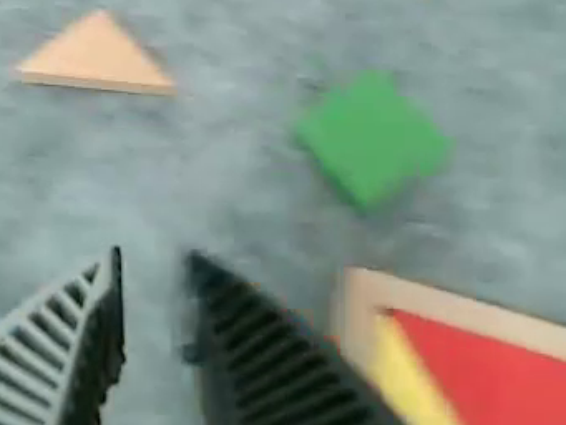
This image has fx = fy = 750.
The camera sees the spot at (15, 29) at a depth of 0.21 metres.
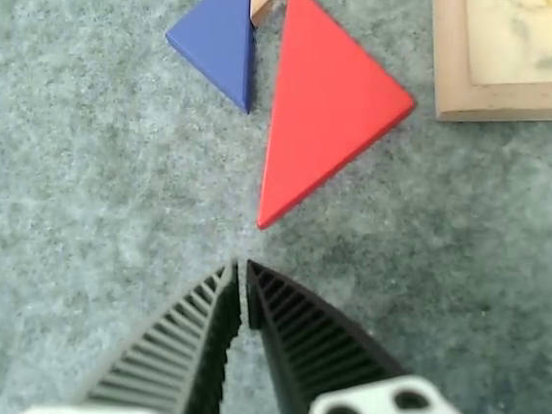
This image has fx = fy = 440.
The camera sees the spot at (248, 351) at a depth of 0.15 metres.
